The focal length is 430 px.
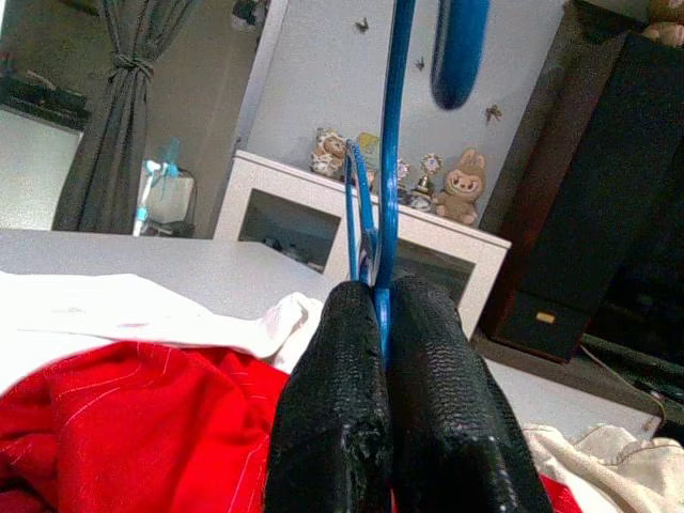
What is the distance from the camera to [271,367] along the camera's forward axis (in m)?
0.326

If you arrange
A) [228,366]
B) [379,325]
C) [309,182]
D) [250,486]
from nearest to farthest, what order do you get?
[379,325] < [250,486] < [228,366] < [309,182]

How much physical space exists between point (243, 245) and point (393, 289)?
0.877 meters

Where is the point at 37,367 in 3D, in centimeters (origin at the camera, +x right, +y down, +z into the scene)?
(-15.9, 5.9, 22.5)

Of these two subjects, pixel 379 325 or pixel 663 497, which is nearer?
pixel 379 325

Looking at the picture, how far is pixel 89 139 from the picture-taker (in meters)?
1.373

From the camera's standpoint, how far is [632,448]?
0.423 metres

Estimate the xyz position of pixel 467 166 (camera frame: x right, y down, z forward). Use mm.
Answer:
(416, -288, 1421)

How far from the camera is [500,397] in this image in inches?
2.50

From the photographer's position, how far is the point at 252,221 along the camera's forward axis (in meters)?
1.172

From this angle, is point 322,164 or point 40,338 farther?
point 322,164

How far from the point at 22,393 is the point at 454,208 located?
1327 mm

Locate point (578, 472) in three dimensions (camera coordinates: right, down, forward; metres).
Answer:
(0.217, 0.200, 0.394)

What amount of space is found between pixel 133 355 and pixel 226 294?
1.266ft

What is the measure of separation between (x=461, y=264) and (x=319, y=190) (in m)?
0.431

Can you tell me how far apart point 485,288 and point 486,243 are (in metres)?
0.122

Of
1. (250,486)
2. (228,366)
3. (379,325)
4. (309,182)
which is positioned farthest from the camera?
(309,182)

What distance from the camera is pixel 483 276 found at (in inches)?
45.29

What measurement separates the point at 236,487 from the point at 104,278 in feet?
0.750

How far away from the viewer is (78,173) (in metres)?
1.388

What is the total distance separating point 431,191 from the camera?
145.2 centimetres

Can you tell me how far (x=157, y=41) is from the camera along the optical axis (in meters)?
1.340
